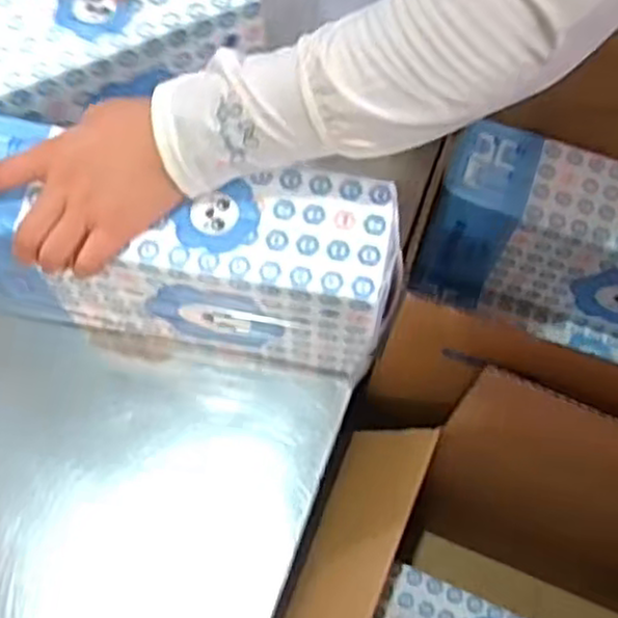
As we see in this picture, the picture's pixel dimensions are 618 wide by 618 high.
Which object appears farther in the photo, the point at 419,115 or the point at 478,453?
the point at 478,453

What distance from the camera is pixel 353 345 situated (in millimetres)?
568

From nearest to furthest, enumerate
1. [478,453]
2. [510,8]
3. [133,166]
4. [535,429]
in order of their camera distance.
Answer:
[510,8] → [133,166] → [535,429] → [478,453]

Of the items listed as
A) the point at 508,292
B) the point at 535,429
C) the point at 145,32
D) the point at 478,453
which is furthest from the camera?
the point at 478,453

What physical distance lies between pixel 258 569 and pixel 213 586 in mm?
38

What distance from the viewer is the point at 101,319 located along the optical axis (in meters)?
0.630

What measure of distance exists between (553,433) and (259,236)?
0.868 metres

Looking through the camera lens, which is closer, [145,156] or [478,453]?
[145,156]

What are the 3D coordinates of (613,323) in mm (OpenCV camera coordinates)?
(317, 16, 800)

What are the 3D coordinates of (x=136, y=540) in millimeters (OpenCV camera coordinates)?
(-140, 188, 609)

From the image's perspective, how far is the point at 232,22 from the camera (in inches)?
23.50

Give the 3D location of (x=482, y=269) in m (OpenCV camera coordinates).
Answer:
(0.176, -0.039, 0.784)

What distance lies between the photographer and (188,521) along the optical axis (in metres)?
0.617

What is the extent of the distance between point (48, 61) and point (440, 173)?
33.5 cm

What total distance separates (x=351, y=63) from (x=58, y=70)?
23.8 centimetres

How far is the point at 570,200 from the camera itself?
27.26 inches

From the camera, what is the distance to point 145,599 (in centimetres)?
57.9

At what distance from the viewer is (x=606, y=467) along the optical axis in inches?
43.02

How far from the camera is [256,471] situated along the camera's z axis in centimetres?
63.2

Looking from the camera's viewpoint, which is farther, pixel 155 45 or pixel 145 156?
pixel 155 45

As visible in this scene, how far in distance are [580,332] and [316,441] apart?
0.366 m

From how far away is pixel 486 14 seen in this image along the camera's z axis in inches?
16.06
